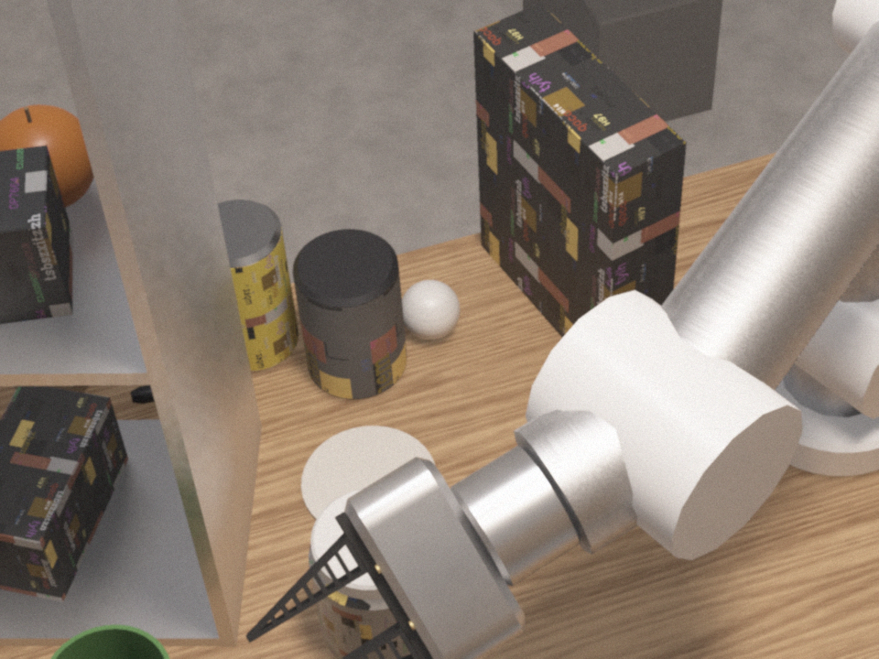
### What's the camera's distance to the box @ (54, 484)? [cm] Answer in JSON.
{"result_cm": 113.5}

### What's the camera's distance to the ball @ (430, 309)? [cm] Answer in JSON.
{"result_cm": 127.6}

### What's the camera's distance to the spot at pixel (578, 116)? [cm] Answer in JSON.
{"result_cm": 114.3}

### What's the camera's distance to the can @ (351, 313)? [cm] Answer in JSON.
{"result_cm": 119.7}

### What's the camera's distance to the spot at pixel (782, 120)? [cm] Answer in JSON.
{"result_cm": 270.0}

